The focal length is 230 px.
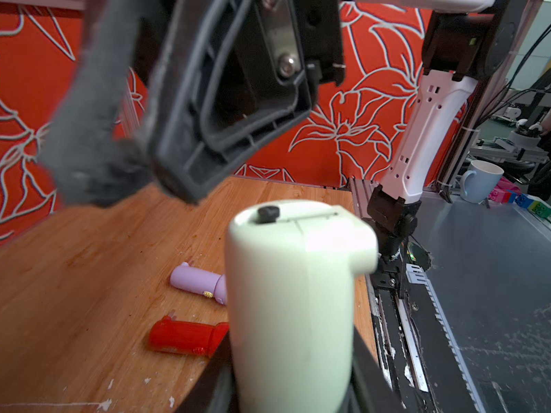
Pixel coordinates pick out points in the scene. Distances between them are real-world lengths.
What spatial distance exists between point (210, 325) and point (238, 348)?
31.5 cm

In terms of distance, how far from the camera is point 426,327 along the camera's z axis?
37.4 centimetres

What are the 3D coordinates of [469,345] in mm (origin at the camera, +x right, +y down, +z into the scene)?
(310, 207, 350)

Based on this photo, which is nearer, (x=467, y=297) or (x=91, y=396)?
(x=91, y=396)

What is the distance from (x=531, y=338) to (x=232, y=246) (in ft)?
1.84

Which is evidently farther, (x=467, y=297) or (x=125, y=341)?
(x=467, y=297)

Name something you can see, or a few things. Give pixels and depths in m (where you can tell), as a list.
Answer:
- small black plug (269,213): 0.064 m
- flashlight (290,304)

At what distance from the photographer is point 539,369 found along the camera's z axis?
0.32 meters

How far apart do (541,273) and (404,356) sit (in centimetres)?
40.3

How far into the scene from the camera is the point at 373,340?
0.36m

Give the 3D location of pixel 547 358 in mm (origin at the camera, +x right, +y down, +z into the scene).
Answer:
(422, 222, 332)

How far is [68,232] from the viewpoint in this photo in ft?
1.75

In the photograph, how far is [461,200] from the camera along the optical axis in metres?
0.67

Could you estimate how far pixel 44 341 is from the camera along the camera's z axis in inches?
14.21

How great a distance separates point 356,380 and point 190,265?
0.45 metres

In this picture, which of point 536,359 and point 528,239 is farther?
point 528,239

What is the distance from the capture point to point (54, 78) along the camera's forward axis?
1.847 ft

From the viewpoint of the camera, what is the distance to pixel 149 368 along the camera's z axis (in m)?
0.33
